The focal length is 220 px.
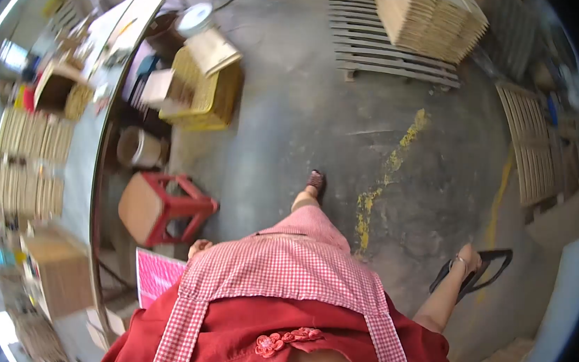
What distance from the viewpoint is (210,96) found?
111.9 cm

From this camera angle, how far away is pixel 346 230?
49.00 inches

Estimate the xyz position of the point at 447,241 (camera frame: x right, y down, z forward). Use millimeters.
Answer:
(1111, 405, 1162)

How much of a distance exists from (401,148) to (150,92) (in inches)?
60.23

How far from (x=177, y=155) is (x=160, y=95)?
546 mm

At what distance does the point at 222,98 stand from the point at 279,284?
1360 mm

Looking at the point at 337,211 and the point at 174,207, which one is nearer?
the point at 174,207

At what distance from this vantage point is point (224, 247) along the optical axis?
0.855 ft

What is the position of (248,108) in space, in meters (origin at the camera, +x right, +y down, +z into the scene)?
(-0.267, -0.487, 1.366)

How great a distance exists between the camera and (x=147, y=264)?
907mm

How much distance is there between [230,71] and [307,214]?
1.19 m

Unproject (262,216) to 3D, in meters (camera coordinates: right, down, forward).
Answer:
(-0.170, 0.225, 1.345)

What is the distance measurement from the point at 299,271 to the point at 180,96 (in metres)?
1.17

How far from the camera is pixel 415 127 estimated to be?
1.25 m

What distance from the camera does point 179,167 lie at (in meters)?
1.37

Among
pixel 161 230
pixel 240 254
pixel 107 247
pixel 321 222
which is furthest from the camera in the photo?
pixel 107 247

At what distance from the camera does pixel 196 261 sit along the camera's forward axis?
22.5 centimetres

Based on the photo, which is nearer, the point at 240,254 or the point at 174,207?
the point at 240,254

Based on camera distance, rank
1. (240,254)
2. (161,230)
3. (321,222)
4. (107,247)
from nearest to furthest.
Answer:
1. (240,254)
2. (321,222)
3. (161,230)
4. (107,247)

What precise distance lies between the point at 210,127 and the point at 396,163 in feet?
4.02

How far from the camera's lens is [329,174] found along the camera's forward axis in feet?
4.21

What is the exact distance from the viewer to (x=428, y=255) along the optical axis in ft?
3.90
